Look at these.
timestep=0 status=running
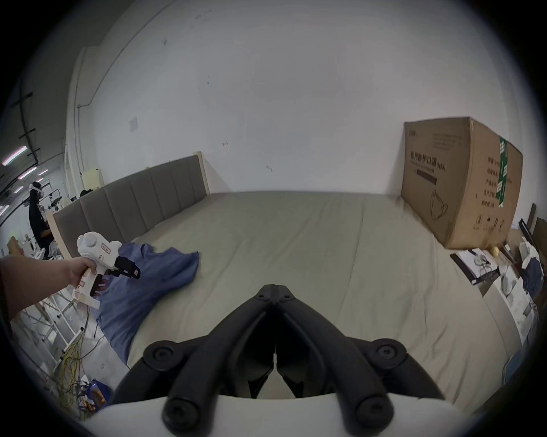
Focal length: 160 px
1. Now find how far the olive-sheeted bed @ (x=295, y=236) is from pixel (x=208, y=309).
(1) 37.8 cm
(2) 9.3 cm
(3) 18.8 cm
(1) 37.8 cm
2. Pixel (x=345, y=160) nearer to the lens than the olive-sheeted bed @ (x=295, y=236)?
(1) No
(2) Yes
(1) No
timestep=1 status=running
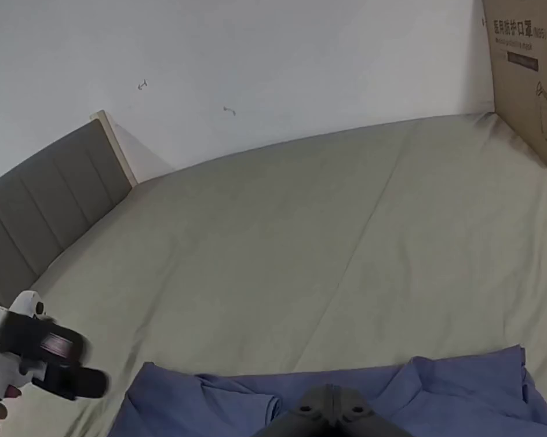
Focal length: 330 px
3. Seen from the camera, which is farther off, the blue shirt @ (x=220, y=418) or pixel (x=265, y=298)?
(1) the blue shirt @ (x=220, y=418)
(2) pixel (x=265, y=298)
(2) pixel (x=265, y=298)
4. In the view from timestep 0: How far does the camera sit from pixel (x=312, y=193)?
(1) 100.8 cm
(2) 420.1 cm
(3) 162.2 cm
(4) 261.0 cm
(1) 100.8 cm
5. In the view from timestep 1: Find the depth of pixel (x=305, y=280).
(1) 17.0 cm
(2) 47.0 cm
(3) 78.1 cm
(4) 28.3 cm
(2) 47.0 cm
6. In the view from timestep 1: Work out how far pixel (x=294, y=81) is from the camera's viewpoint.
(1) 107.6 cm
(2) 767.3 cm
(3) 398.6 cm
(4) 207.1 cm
(1) 107.6 cm
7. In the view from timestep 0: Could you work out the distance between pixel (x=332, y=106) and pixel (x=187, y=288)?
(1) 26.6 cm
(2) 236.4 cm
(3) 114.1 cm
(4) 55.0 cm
(3) 114.1 cm
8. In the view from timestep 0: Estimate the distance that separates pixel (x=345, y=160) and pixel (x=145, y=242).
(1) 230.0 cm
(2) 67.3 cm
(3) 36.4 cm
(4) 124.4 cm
(4) 124.4 cm
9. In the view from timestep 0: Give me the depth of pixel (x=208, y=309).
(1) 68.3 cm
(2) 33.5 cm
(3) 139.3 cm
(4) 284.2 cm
(2) 33.5 cm
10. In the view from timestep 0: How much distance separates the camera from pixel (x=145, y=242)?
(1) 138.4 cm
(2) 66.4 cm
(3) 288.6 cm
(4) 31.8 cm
(2) 66.4 cm
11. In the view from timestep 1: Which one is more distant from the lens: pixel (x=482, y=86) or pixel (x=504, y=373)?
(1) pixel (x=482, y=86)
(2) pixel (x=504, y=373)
(1) pixel (x=482, y=86)
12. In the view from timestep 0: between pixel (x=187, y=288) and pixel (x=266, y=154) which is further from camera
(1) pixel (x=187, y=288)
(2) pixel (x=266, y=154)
(2) pixel (x=266, y=154)
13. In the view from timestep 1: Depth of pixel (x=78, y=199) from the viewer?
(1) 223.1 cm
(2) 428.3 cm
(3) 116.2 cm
(3) 116.2 cm
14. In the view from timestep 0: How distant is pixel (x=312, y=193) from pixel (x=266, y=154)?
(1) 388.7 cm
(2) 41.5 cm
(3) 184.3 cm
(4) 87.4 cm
(2) 41.5 cm
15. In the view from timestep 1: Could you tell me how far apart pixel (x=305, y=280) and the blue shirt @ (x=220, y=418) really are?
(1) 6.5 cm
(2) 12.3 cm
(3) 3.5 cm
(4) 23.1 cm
(4) 23.1 cm
